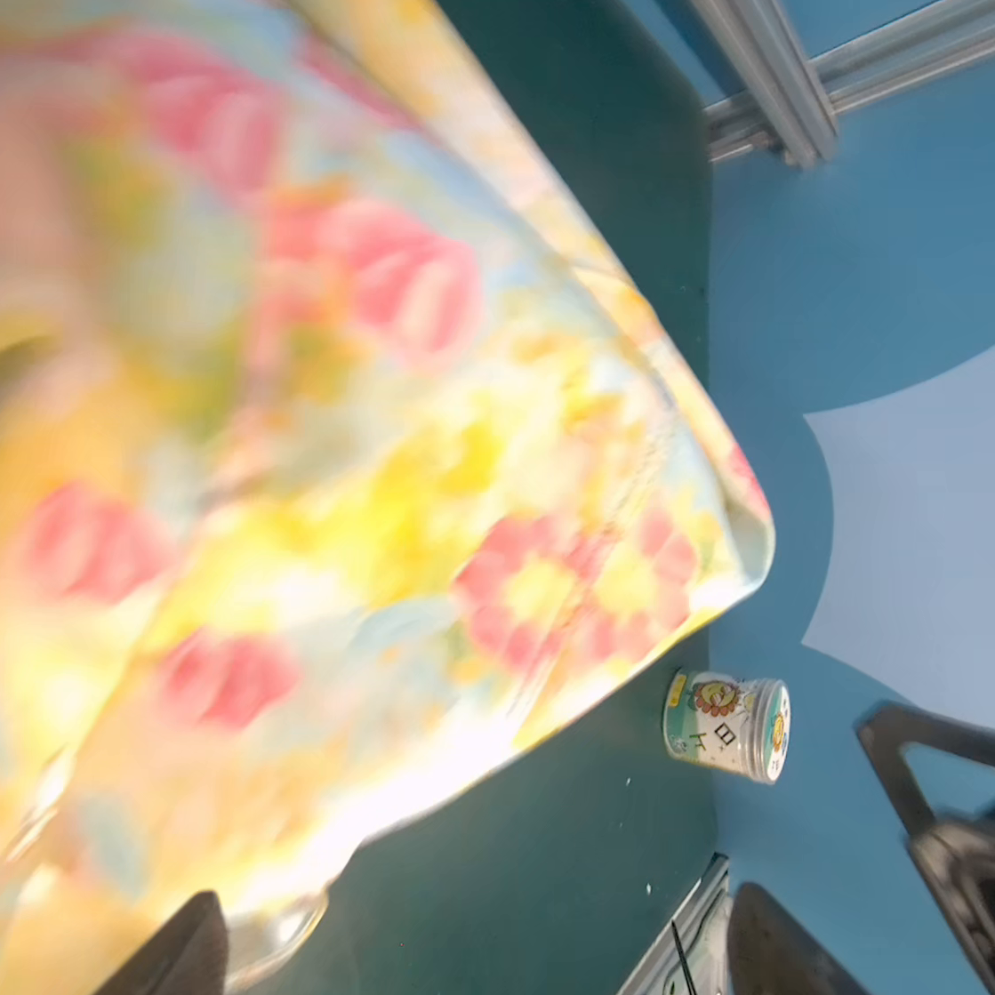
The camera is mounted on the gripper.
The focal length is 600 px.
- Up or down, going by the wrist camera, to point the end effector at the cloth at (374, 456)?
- Needs to go up.
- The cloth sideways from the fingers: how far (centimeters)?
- Best guess: 2.6 cm left.
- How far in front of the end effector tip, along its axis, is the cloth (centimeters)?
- Around 7.5 cm to go.
